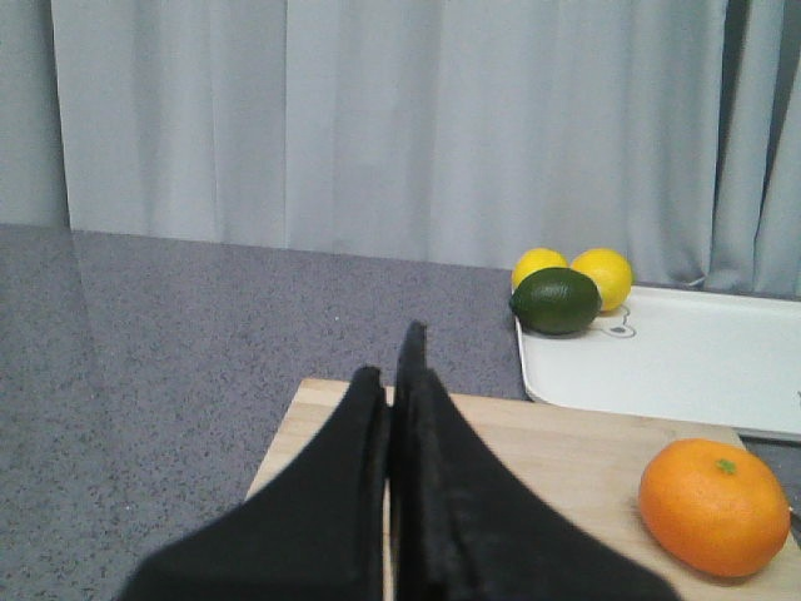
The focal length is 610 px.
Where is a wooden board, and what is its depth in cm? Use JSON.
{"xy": [582, 460], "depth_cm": 42.1}
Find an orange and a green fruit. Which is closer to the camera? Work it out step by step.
Orange: at (714, 503), depth ~ 32.4 cm
Green fruit: at (557, 301), depth ~ 58.7 cm
Depths: 32.4 < 58.7
Closer to the camera: orange
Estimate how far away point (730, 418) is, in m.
0.50
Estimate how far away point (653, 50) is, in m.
0.67
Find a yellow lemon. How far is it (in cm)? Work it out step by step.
Position in the image: (607, 268)
Edge pixels: (589, 249), (623, 298)
Size in the image = sqrt((623 - 589)**2 + (298 - 249)**2) = 60 px
Actual size ~ 6.6 cm
Distance from the camera = focal length * actual size / size in the image = 610 * 6.6 / 60 = 67.1 cm
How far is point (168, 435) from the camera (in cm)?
44.8
